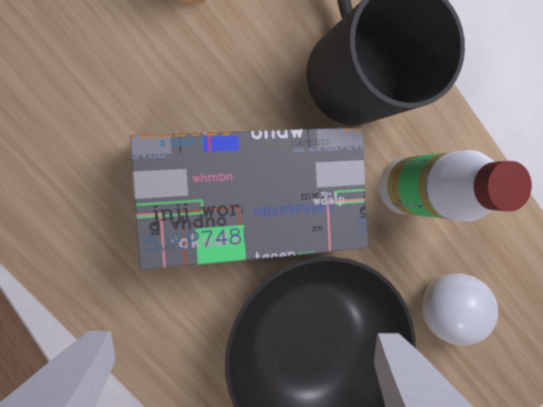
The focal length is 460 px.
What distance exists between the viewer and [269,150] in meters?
0.301

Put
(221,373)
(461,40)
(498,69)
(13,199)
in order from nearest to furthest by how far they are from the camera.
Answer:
(461,40) < (13,199) < (221,373) < (498,69)

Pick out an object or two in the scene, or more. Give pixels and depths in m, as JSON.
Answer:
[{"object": "bowl", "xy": [314, 337], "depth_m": 0.367}, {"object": "box", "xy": [248, 195], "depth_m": 0.299}, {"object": "ball", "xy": [460, 309], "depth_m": 0.342}, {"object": "bottle", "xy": [454, 186], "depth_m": 0.287}, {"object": "mug", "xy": [389, 56], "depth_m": 0.371}]

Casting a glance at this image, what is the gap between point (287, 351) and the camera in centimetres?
36.2

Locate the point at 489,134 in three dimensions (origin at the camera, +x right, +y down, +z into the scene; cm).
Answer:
(19.3, -6.1, 40.2)

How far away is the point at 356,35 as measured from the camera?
364 mm

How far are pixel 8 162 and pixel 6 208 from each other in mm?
32

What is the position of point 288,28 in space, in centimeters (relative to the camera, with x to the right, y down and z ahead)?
(1.3, -13.7, 35.5)

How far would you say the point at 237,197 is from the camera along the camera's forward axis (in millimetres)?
297

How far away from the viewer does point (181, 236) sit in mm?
290

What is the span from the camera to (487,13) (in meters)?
0.396

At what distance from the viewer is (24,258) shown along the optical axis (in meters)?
0.319

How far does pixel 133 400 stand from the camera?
34.1cm

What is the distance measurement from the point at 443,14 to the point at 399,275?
204mm

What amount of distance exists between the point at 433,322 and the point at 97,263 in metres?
0.260

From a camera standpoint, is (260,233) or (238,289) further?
(238,289)

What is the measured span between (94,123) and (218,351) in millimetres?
194

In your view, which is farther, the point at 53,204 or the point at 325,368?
the point at 325,368
